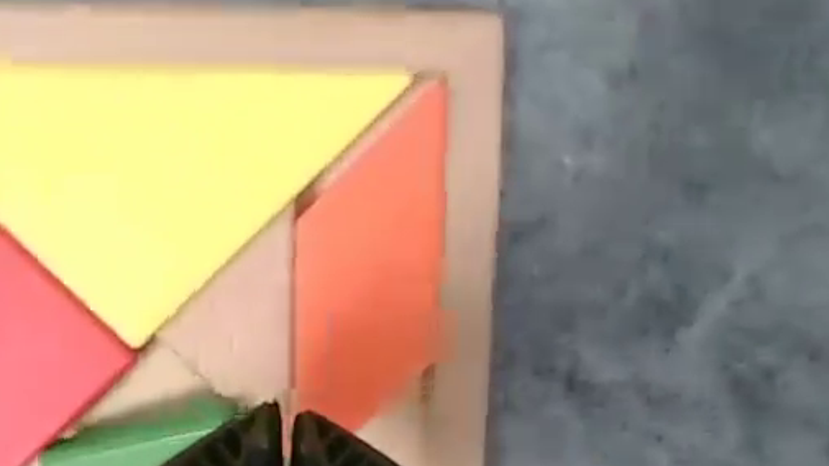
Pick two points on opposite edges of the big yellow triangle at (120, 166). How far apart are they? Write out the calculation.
Actual size ~ 4.7 cm
Opposite edges: (116, 331), (123, 66)
Size in the image = sqrt((123 - 116)**2 + (331 - 66)**2) = 265 px
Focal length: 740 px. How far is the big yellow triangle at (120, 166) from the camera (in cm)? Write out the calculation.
Distance = focal length * actual size / size in the image = 740 * 4.7 / 265 = 13.1 cm
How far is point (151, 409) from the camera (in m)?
0.142
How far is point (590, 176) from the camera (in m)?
0.138
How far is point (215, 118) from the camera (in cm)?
13.0
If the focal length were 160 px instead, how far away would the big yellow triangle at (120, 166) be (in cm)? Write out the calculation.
Distance = focal length * actual size / size in the image = 160 * 4.7 / 265 = 2.8 cm
